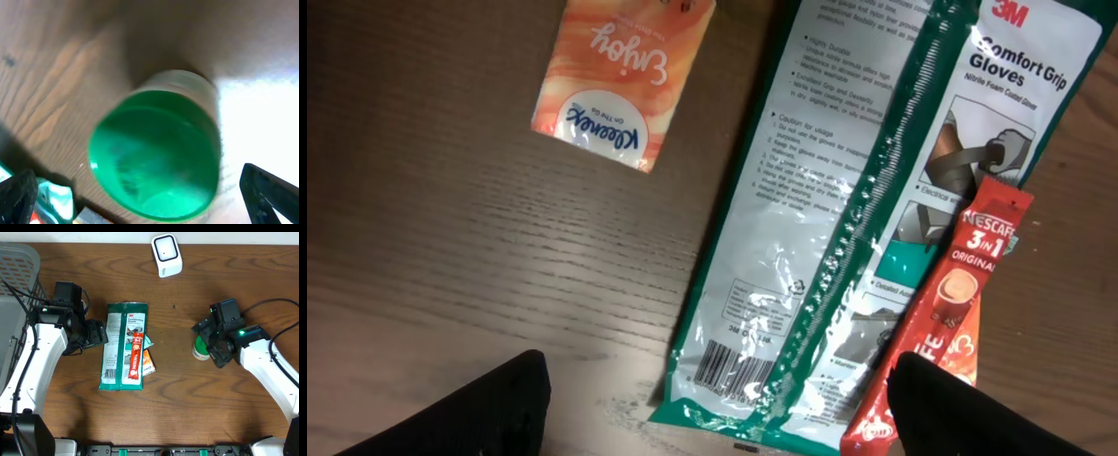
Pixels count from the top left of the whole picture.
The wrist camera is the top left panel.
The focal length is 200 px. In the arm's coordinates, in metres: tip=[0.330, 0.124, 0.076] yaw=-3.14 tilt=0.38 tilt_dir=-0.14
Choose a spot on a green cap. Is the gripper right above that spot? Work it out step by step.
Green cap: at (154, 155)
Going straight down, the gripper lands at: (134, 185)
Error right in the picture ≈ 0.009 m
Error up in the picture ≈ 0.019 m
Picture right, in the arm's axes = (cos(yaw), sin(yaw)) = (cos(-3.14), sin(-3.14)) = (-1.000, -0.002)
Picture up, in the arm's axes = (-sin(yaw), cos(yaw)) = (0.002, -1.000)
Move = error right × picture right + error up × picture up = 0.009 × (-1.000, -0.002) + 0.019 × (0.002, -1.000) = (-0.009, -0.019) m
New position = tip + move = (0.330, 0.124) + (-0.009, -0.019) = (0.321, 0.105) m
Length of the move = √((-0.009)² + (-0.019)²) = 0.021 m
Lined up (within 0.02 m)? 0.021 ≥ 0.02, so no
